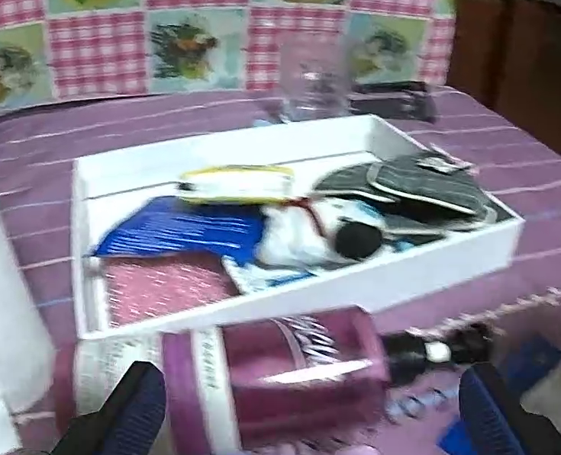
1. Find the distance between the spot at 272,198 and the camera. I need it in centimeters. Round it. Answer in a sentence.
The spot at 272,198 lies at roughly 28cm from the camera.
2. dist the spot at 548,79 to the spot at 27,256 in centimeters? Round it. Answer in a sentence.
The distance from the spot at 548,79 to the spot at 27,256 is 78cm.
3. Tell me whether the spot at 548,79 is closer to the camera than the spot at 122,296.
No.
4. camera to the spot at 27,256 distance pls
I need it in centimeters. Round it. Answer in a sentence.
As far as I can tell, the spot at 27,256 is 31cm from the camera.
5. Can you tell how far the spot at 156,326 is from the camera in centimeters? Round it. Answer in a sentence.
In camera coordinates, the spot at 156,326 has a depth of 20cm.
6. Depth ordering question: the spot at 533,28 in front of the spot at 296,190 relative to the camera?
No.
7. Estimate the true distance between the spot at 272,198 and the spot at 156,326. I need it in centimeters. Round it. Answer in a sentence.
A string stretched from the spot at 272,198 to the spot at 156,326 would measure 11cm.
